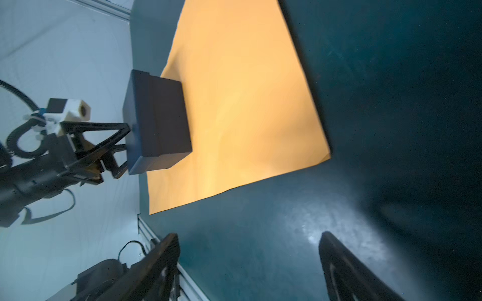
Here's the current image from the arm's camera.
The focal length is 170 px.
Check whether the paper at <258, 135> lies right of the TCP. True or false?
True.

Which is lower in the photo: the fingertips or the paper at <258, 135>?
The fingertips.

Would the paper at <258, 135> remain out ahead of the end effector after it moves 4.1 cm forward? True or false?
True.

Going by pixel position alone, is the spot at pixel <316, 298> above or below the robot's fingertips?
Below.

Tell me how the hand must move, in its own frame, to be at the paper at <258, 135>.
1.4 cm to the right, 2.3 cm up and 9.3 cm forward.

